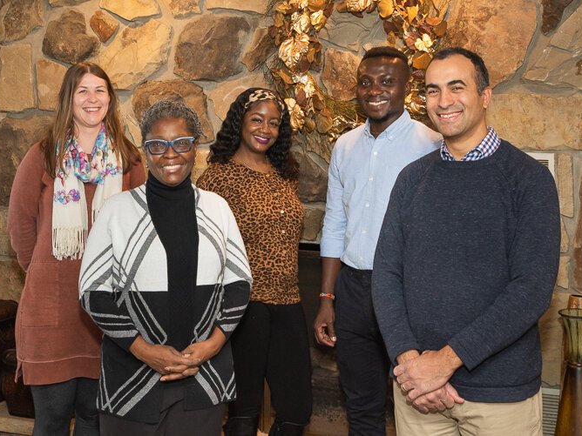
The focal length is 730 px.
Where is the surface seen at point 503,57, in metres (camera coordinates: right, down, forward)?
(0.77, -0.59, 2.66)

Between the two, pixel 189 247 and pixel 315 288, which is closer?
pixel 189 247

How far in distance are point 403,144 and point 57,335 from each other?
1.26 m

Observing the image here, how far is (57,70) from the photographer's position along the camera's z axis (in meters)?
3.29

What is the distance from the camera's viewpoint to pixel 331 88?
294 centimetres

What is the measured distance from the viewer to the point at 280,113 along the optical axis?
2557 mm

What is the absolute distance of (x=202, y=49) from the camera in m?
3.10

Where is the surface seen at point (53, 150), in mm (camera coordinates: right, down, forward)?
(-751, -212, 2309)

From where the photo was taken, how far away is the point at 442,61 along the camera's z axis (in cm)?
179

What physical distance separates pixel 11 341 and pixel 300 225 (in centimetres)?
146

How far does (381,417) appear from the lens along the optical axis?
7.81ft

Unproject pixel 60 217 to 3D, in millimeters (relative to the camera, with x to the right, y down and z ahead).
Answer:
(-726, -3, 2297)

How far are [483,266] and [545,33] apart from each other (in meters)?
1.32

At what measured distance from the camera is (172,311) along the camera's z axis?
6.06 ft

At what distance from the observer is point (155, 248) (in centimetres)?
184

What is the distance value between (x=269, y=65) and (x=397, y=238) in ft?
4.78

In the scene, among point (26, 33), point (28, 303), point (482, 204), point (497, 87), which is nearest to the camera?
point (482, 204)

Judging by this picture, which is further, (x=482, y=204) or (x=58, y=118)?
(x=58, y=118)

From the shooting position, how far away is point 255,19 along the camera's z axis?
307 cm

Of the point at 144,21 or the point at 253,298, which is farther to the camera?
the point at 144,21

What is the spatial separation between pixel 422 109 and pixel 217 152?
0.79 m

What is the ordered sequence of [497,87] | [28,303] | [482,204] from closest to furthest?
1. [482,204]
2. [28,303]
3. [497,87]

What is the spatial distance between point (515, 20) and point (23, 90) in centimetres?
216
